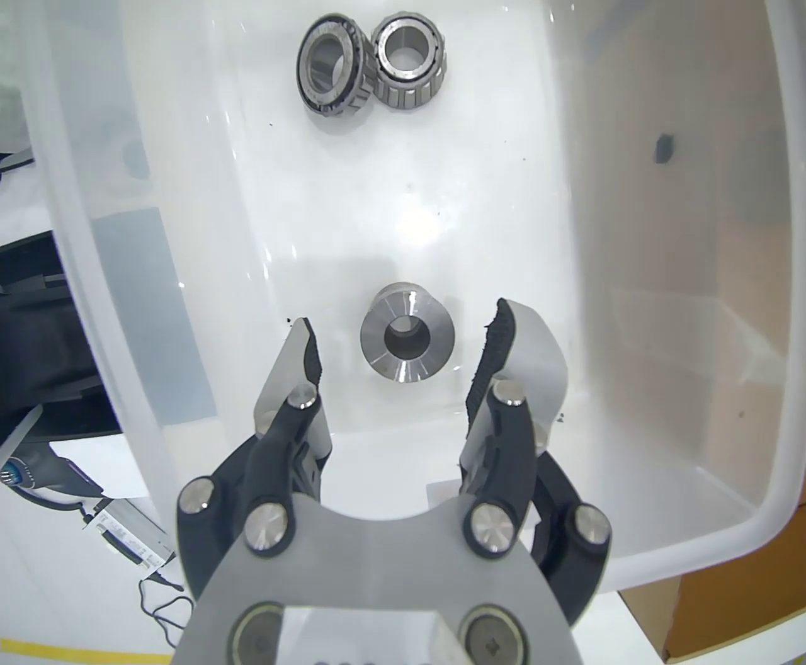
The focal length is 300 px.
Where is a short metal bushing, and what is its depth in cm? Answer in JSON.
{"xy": [407, 341], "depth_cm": 12.2}
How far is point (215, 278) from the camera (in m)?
0.16
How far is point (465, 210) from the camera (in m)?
0.15
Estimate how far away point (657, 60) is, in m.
0.09
